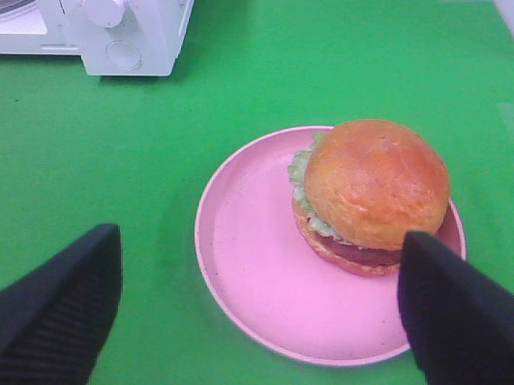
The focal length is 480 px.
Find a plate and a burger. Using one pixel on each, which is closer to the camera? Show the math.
Plate: at (247, 259), depth ≈ 37.9 cm
Burger: at (373, 194), depth ≈ 31.7 cm
Comparison: 31.7 < 37.9
Closer to the camera: burger
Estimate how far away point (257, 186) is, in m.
0.427
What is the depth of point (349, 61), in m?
0.550
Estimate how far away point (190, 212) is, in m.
0.414
